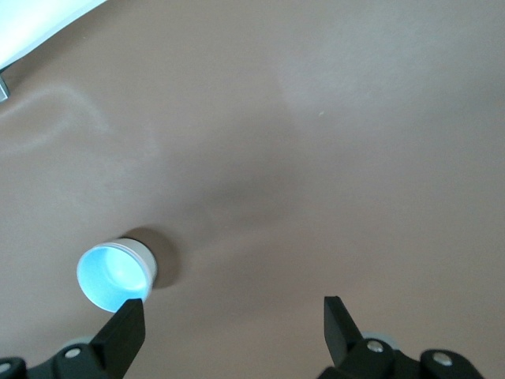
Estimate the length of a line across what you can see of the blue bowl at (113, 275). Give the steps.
Physical size ≈ 12.3 cm
Edge pixels: (81, 288), (155, 260)
Size in the image = √((155 - 81)² + (288 - 260)²) = 79 px
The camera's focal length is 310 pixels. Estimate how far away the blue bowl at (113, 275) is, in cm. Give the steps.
Depth = focal length · physical size / size in the image = 310 · 12.3 / 79 = 48.3 cm
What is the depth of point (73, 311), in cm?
59.4
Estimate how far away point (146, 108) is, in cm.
46.9
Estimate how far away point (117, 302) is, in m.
0.524
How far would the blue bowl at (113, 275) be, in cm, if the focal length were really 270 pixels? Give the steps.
Depth = focal length · physical size / size in the image = 270 · 12.3 / 79 = 42.0 cm
